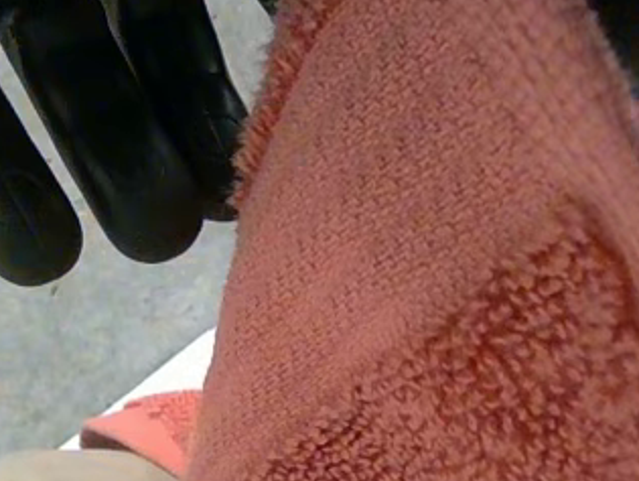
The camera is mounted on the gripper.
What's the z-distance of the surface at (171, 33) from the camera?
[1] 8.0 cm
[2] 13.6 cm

2

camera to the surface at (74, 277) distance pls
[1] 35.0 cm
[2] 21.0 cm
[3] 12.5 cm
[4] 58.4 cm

4

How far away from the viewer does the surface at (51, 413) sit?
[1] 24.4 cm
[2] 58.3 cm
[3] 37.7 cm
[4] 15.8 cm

2

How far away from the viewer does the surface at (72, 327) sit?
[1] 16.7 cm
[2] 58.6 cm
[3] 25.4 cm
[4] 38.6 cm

2

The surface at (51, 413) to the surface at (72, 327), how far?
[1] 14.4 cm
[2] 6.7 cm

2

